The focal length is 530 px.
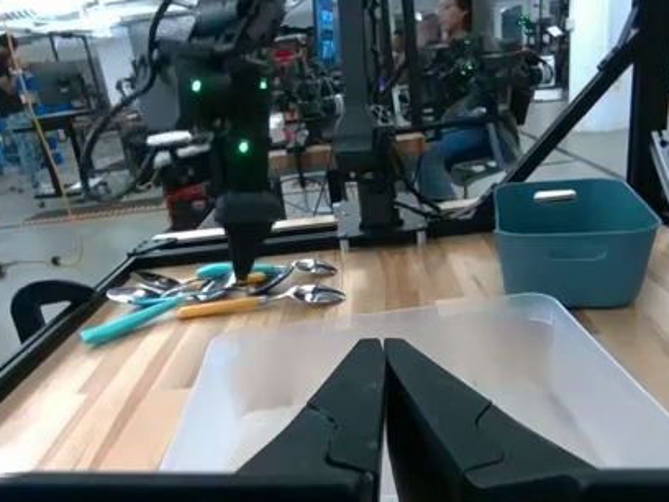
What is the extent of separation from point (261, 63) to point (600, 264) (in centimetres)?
36.7

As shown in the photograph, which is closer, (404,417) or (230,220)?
(404,417)

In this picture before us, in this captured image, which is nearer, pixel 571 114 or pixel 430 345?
pixel 430 345

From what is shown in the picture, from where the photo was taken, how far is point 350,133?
27.97 inches

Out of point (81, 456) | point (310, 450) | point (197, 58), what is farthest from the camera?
point (197, 58)

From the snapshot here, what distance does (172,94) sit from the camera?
458 millimetres

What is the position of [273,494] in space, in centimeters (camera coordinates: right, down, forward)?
(-0.4, 1.6, 3.4)

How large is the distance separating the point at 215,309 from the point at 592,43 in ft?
16.265

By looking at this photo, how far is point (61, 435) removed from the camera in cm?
41.9

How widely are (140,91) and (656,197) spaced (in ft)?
2.121

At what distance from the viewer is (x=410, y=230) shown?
742mm

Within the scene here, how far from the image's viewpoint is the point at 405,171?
0.740 m

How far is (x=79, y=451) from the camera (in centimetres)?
39.5

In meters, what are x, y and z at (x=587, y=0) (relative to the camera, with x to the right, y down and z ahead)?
(2.141, -2.112, 4.525)

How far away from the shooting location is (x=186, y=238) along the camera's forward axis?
2.814 ft

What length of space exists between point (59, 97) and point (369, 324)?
206.53 inches

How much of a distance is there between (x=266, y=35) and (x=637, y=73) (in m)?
0.472

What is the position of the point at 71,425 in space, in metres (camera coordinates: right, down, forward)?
(-0.217, 0.144, 0.430)

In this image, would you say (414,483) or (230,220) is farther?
(230,220)

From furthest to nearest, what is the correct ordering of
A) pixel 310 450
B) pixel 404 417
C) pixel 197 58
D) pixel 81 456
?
pixel 197 58
pixel 81 456
pixel 404 417
pixel 310 450

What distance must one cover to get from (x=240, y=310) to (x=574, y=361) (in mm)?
368

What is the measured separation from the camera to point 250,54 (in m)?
0.510

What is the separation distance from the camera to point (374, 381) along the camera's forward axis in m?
0.082
